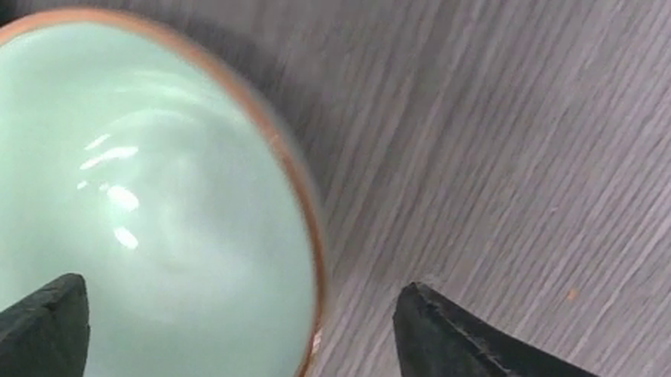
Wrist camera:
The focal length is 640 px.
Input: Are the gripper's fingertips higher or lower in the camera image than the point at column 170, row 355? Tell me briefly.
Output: The gripper's fingertips are higher in the camera image.
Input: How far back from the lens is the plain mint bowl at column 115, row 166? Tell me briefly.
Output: The depth is 199 millimetres.
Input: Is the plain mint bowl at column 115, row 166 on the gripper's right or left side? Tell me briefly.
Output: Left, no doubt.
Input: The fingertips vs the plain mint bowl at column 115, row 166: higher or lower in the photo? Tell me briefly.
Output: In the photo, the fingertips appear lower than the plain mint bowl at column 115, row 166.
